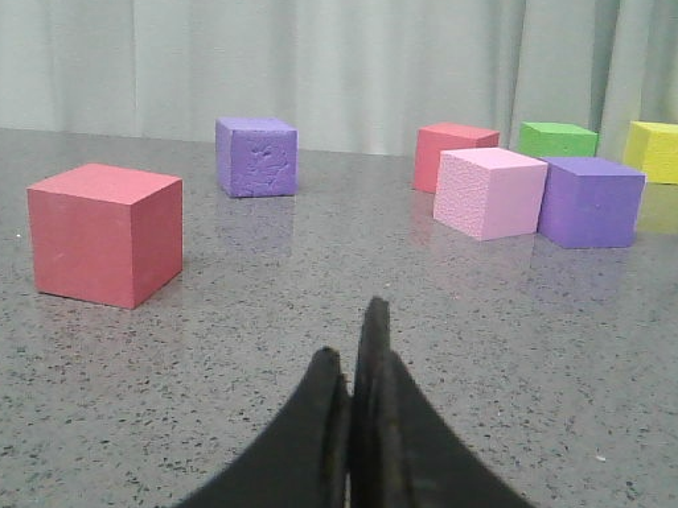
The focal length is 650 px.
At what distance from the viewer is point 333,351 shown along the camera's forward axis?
0.411 ft

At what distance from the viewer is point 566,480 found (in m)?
0.250

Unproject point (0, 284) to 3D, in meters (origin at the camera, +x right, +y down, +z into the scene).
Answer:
(-0.193, 0.017, 0.381)

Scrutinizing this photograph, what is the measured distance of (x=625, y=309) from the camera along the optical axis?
404 millimetres

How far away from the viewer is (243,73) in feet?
2.465

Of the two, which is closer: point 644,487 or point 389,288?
point 644,487

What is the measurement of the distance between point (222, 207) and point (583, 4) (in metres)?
0.473

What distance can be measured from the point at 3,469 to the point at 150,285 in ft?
0.488

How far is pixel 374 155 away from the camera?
782 millimetres

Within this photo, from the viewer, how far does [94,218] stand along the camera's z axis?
0.347 meters

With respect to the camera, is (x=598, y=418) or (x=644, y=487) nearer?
(x=644, y=487)

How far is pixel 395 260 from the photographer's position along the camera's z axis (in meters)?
0.455

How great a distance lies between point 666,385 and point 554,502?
4.71 inches

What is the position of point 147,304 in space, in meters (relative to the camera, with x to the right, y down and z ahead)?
(-0.107, 0.028, 0.369)

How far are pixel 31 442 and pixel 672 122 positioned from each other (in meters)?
0.775

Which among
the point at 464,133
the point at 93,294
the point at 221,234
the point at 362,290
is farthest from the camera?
the point at 464,133

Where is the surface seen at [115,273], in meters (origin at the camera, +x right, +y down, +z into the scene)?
(-0.121, 0.011, 0.357)

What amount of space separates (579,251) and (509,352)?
19.3 cm

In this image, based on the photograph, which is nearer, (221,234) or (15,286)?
(15,286)

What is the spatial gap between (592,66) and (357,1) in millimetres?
286

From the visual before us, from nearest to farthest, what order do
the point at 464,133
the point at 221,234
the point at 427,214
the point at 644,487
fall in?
the point at 644,487 → the point at 221,234 → the point at 427,214 → the point at 464,133

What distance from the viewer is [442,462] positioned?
0.080 metres

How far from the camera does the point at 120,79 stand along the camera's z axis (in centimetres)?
75.3
